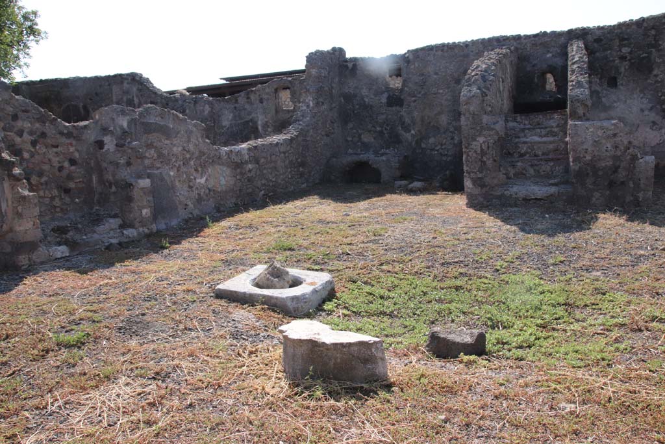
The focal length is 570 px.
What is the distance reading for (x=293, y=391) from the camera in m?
3.67

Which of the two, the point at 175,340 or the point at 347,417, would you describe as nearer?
the point at 347,417

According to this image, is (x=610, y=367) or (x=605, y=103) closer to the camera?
(x=610, y=367)

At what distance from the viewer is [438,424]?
3285 millimetres

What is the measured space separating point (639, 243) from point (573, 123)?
255 cm

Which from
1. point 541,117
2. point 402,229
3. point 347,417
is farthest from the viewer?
point 541,117

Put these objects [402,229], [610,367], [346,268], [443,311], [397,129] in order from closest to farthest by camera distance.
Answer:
[610,367]
[443,311]
[346,268]
[402,229]
[397,129]

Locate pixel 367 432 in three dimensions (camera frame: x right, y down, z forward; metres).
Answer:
(0.20, 1.19, 3.21)

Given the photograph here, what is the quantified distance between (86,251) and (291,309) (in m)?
3.32

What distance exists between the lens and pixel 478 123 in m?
9.16

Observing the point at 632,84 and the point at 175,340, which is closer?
the point at 175,340

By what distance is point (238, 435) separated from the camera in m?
3.21

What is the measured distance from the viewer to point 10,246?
6113 mm

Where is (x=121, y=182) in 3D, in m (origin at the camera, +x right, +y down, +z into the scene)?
(-2.90, -0.55, 7.86)

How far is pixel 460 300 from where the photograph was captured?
217 inches

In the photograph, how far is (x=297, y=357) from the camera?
3830 mm

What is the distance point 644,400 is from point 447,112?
33.7 feet

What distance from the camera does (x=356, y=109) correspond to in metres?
14.1

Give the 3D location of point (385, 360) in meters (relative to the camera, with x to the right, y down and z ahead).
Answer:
(0.36, 0.93, 3.86)

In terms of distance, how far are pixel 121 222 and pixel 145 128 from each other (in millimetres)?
1477

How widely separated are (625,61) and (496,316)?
8.76 m

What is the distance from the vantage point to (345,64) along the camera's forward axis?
554 inches

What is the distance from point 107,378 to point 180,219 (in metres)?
5.11
